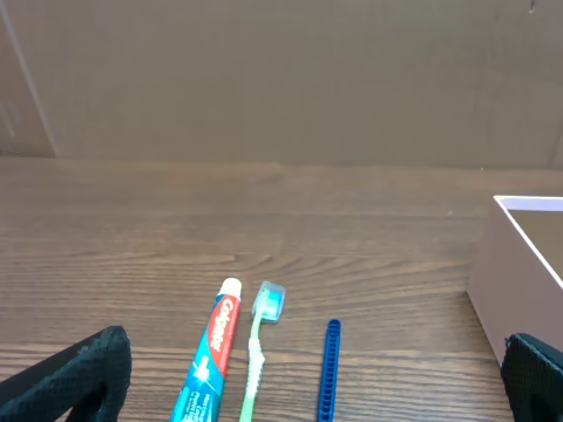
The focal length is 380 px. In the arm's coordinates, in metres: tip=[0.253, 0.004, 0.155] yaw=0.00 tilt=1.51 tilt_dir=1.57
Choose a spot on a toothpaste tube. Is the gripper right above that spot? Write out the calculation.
Toothpaste tube: at (214, 359)
Where the gripper would land: below the image
Gap right in the image ≈ -0.069 m
Gap up in the image ≈ 0.117 m
Image right, in the arm's axes = (cos(yaw), sin(yaw)) = (cos(0.00), sin(0.00)) = (1.000, 0.000)
Image up, in the arm's axes = (-sin(yaw), cos(yaw)) = (0.000, 1.000)
Move = gap right × image right + gap up × image up = -0.069 × (1.000, 0.000) + 0.117 × (0.000, 1.000) = (-0.069, 0.117) m
New position = tip + move = (0.253, 0.004) + (-0.069, 0.117) = (0.184, 0.121) m
Distance to move = √((-0.069)² + 0.117²) = 0.136 m
Lined up (within 0.02 m)? 0.136 ≥ 0.02, so no
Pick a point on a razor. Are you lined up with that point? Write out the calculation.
Razor: at (329, 369)
Where the gripper would land: below the image
Gap right in the image ≈ 0.013 m
Gap up in the image ≈ 0.118 m
Image right, in the arm's axes = (cos(yaw), sin(yaw)) = (cos(0.00), sin(0.00)) = (1.000, 0.000)
Image up, in the arm's axes = (-sin(yaw), cos(yaw)) = (0.000, 1.000)
Move = gap right × image right + gap up × image up = 0.013 × (1.000, 0.000) + 0.118 × (0.000, 1.000) = (0.013, 0.118) m
New position = tip + move = (0.253, 0.004) + (0.013, 0.118) = (0.266, 0.122) m
Distance to move = √(0.013² + 0.118²) = 0.119 m
Lined up (within 0.02 m)? 0.119 ≥ 0.02, so no
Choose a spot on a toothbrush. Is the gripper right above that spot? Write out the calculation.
Toothbrush: at (257, 345)
Where the gripper would land: below the image
Gap right in the image ≈ -0.042 m
Gap up in the image ≈ 0.139 m
Image right, in the arm's axes = (cos(yaw), sin(yaw)) = (cos(0.00), sin(0.00)) = (1.000, 0.000)
Image up, in the arm's axes = (-sin(yaw), cos(yaw)) = (0.000, 1.000)
Move = gap right × image right + gap up × image up = -0.042 × (1.000, 0.000) + 0.139 × (0.000, 1.000) = (-0.042, 0.139) m
New position = tip + move = (0.253, 0.004) + (-0.042, 0.139) = (0.211, 0.143) m
Distance to move = √((-0.042)² + 0.139²) = 0.145 m
Lined up (within 0.02 m)? 0.145 ≥ 0.02, so no
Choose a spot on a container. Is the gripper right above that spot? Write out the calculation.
Container: at (530, 264)
Where the gripper would land: below the image
Gap right in the image ≈ 0.147 m
Gap up in the image ≈ 0.140 m
Image right, in the arm's axes = (cos(yaw), sin(yaw)) = (cos(0.00), sin(0.00)) = (1.000, 0.000)
Image up, in the arm's axes = (-sin(yaw), cos(yaw)) = (0.000, 1.000)
Move = gap right × image right + gap up × image up = 0.147 × (1.000, 0.000) + 0.140 × (0.000, 1.000) = (0.147, 0.140) m
New position = tip + move = (0.253, 0.004) + (0.147, 0.140) = (0.400, 0.144) m
Distance to move = √(0.147² + 0.140²) = 0.203 m
Lined up (within 0.02 m)? 0.203 ≥ 0.02, so no
